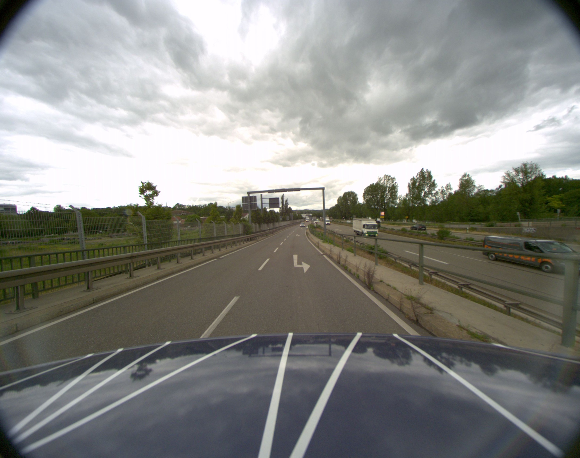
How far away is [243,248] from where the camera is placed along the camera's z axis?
18.1 meters

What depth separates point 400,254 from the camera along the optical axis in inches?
792

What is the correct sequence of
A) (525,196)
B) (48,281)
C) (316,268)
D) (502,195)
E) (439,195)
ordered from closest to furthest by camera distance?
(48,281), (316,268), (525,196), (502,195), (439,195)

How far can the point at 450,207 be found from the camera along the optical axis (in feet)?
214

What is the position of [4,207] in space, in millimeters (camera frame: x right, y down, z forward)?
(-6400, -531, 4545)

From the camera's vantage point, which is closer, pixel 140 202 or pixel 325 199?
pixel 140 202

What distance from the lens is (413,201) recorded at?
74.7 metres

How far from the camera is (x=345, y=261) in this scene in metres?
9.09

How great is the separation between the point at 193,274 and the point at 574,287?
9.09 m

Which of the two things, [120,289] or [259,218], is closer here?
[120,289]

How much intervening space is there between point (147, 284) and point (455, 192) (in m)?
78.7

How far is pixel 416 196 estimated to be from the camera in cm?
7319

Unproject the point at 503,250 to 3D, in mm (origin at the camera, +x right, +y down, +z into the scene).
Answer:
(16078, 1443, 15413)

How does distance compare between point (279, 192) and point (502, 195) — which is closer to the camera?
point (279, 192)

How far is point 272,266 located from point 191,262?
14.3ft

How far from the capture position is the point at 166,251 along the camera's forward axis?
377 inches

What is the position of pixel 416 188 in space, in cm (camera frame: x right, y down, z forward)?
(4555, -1560, 7378)

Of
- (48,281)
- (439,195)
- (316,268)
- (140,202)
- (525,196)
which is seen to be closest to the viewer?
(48,281)

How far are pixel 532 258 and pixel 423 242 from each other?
13382 millimetres

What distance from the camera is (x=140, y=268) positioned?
7837 millimetres

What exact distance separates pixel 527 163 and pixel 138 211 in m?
64.9

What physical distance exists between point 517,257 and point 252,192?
91.7 ft

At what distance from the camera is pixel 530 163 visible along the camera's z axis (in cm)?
4110
